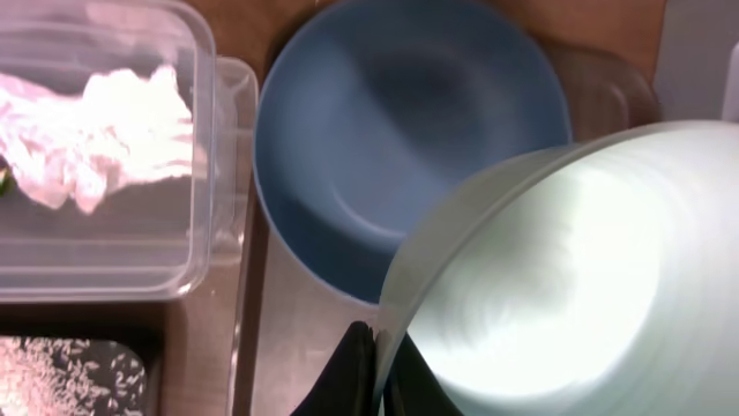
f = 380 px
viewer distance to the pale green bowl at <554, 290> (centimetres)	12
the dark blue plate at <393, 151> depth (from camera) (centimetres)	28
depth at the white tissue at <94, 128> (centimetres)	22
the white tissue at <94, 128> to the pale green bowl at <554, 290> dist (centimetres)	26
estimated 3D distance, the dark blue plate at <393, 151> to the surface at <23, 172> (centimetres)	23
